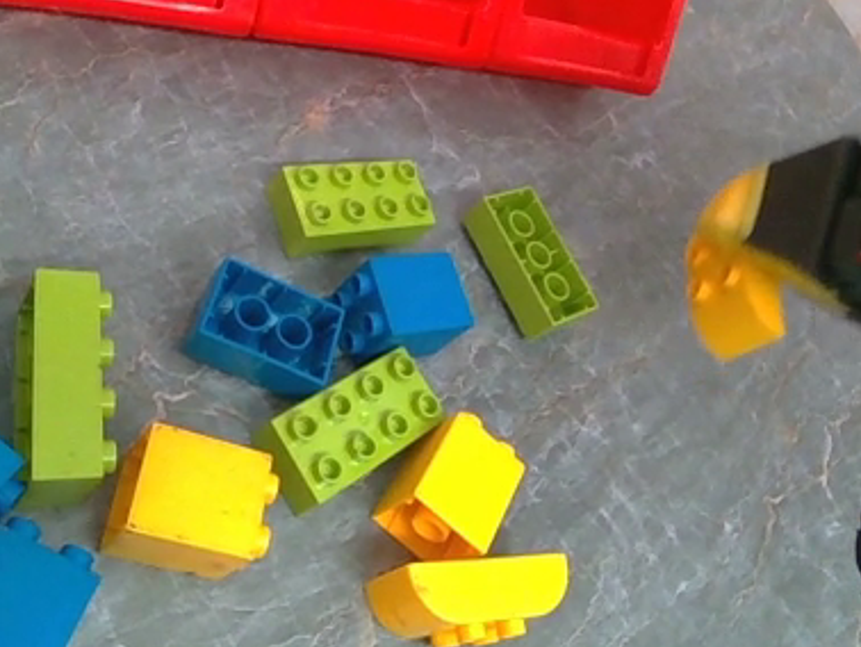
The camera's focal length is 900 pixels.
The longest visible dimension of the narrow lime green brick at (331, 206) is 0.066 metres.
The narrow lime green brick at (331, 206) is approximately 0.035 metres in width.
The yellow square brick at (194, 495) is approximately 0.043 metres in width.
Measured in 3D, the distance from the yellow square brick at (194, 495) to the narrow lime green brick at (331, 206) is 0.131 metres.
